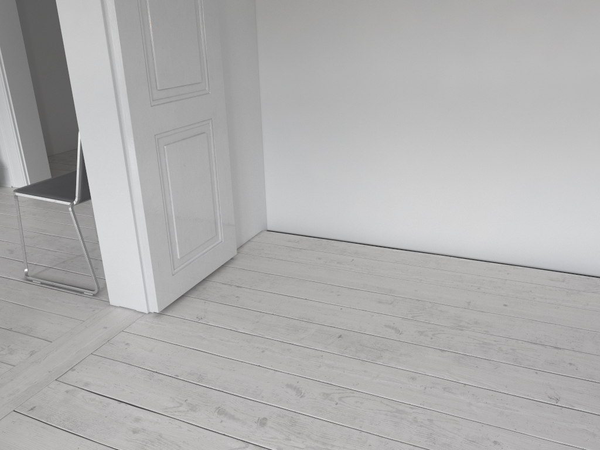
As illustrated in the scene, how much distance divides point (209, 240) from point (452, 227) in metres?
1.27

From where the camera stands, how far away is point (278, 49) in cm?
283

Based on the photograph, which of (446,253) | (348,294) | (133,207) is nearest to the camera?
(133,207)

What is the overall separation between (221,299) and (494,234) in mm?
1427

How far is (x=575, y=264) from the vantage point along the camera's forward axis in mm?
2568

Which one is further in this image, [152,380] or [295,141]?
[295,141]

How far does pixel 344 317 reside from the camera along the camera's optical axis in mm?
2206

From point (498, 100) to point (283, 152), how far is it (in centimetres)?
119

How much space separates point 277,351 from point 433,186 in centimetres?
128

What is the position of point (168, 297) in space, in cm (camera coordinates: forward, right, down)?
(229, -58, 33)

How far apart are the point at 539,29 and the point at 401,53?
0.62m

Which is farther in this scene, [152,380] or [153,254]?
[153,254]

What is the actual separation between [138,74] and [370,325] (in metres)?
1.35

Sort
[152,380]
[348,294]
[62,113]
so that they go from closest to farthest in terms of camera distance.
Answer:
[152,380]
[348,294]
[62,113]

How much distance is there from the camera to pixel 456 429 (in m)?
1.58

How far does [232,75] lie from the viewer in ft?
8.77

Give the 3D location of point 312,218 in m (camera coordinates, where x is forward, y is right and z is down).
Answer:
(3.10, 0.07, -0.03)

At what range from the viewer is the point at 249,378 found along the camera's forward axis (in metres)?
1.85

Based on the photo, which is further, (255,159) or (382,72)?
(255,159)

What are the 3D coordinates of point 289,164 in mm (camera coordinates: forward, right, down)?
(3035, -60, -340)

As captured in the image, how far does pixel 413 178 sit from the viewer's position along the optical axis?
109 inches

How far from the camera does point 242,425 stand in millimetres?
1629

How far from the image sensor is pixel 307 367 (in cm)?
189
